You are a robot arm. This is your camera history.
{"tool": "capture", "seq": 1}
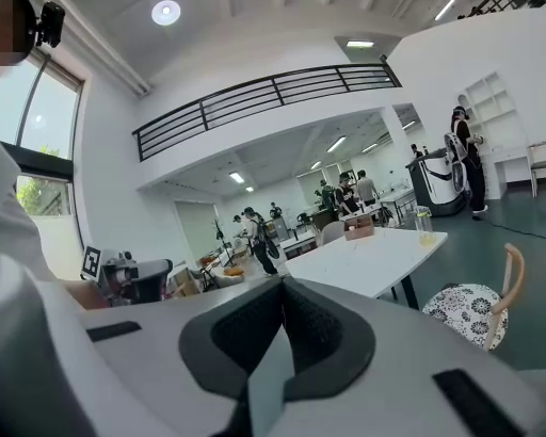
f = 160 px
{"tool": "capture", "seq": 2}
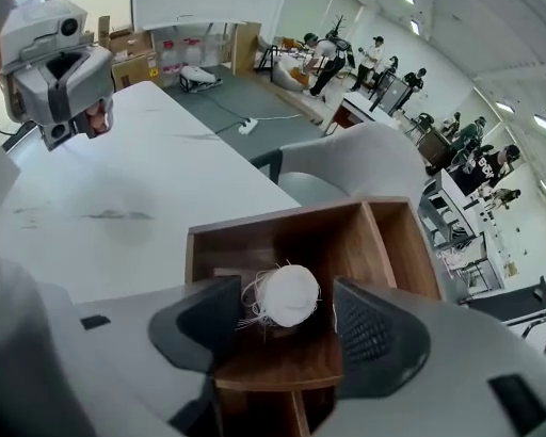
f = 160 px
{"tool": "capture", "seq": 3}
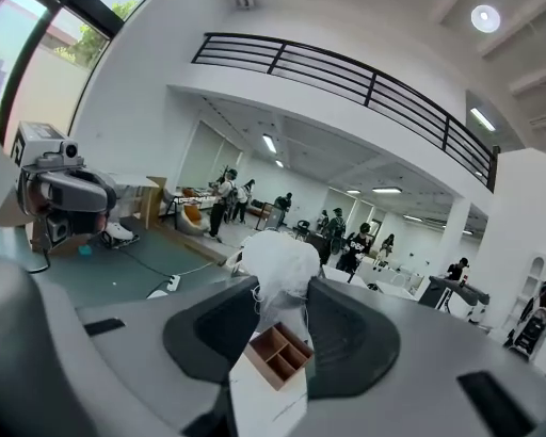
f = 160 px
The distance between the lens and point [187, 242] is 2.86 meters.
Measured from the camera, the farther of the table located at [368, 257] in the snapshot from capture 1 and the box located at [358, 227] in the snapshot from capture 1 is the box.
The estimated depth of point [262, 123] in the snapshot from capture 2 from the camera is 1.38 meters.
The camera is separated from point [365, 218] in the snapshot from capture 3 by 5.32 meters.
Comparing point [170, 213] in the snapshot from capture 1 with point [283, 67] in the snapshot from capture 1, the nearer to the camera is point [283, 67] in the snapshot from capture 1.
